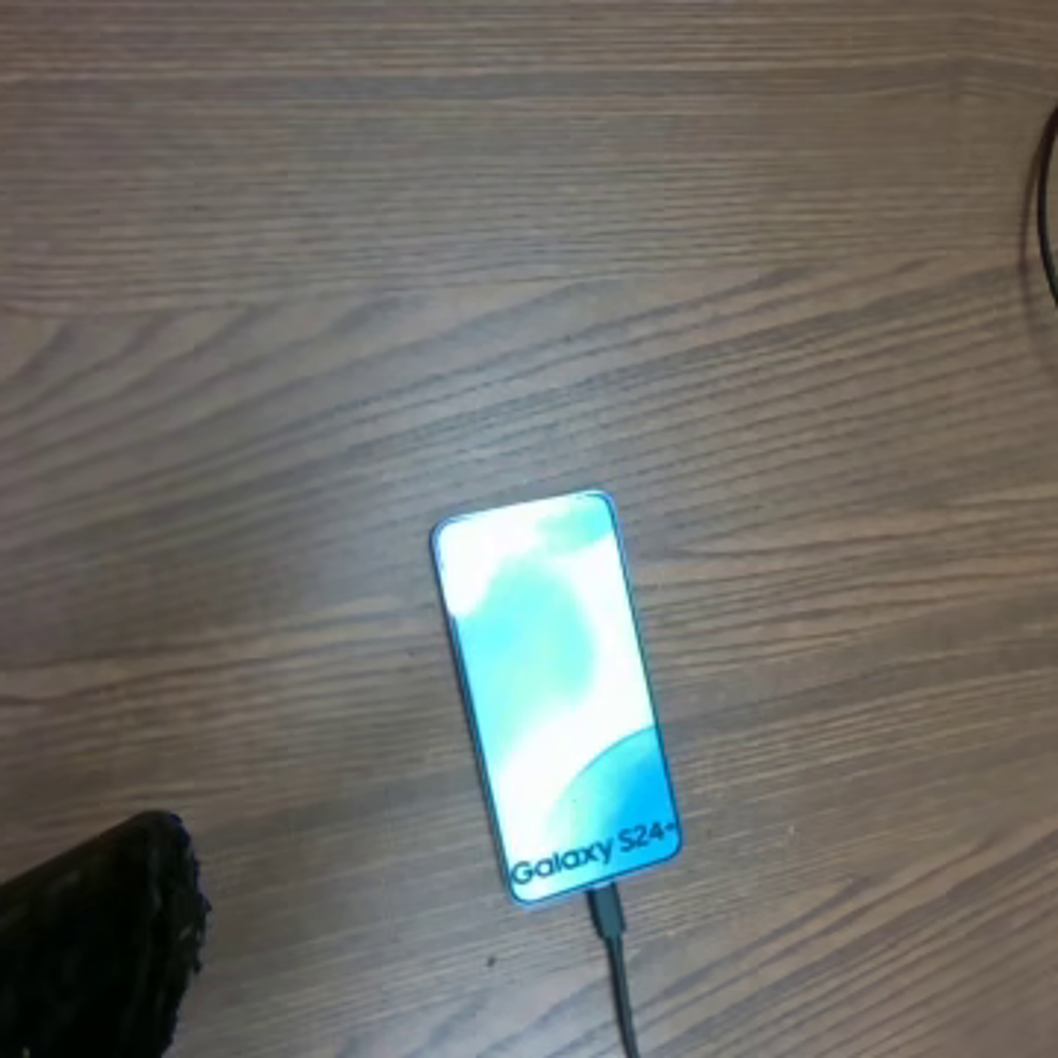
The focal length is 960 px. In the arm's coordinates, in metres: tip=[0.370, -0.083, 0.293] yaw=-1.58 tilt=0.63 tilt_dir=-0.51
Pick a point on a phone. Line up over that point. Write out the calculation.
Phone: at (530, 556)
Spot straight below the gripper: (409, 676)
Offset right in the image ~ 0.046 m
Offset up in the image ~ 0.048 m
Image right, in the arm's axes = (cos(yaw), sin(yaw)) = (cos(-1.58), sin(-1.58)) = (-0.009, -1.000)
Image up, in the arm's axes = (-sin(yaw), cos(yaw)) = (1.000, -0.009)
Move = offset right * image right + offset up * image up = 0.046 * (-0.009, -1.000) + 0.048 * (1.000, -0.009) = (0.048, -0.046) m
Goal = tip + move = (0.370, -0.083) + (0.048, -0.046) = (0.418, -0.129) m
Distance to move = sqrt(0.048**2 + (-0.046)**2) = 0.066 m
Lined up before moving (within 0.02 m)? 0.066 >= 0.02, so no
